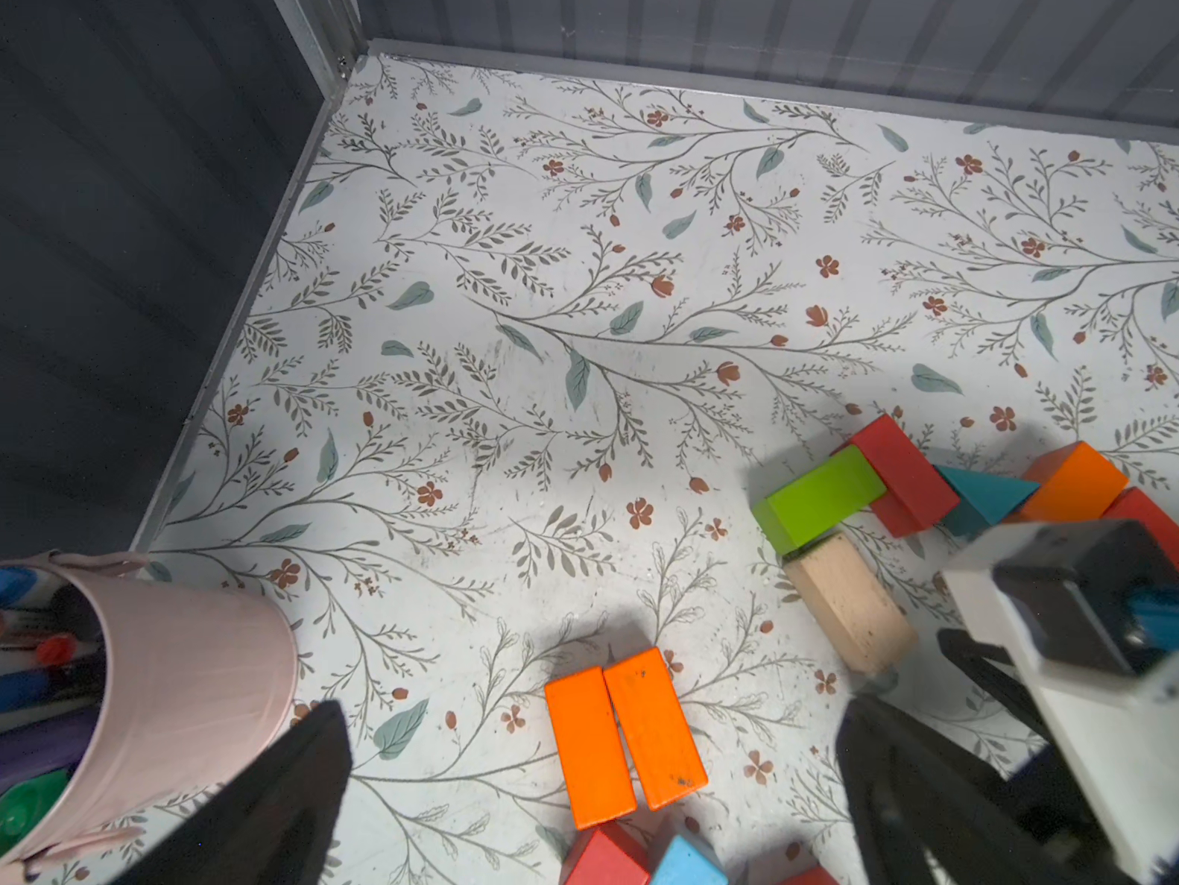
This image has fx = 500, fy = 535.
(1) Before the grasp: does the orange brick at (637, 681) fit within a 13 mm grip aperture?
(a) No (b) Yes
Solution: (a)
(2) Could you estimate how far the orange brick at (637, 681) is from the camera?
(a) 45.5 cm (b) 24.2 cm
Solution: (b)
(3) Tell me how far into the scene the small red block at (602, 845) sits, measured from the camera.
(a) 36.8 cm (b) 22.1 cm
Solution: (b)
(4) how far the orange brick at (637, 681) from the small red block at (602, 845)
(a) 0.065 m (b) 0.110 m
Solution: (a)
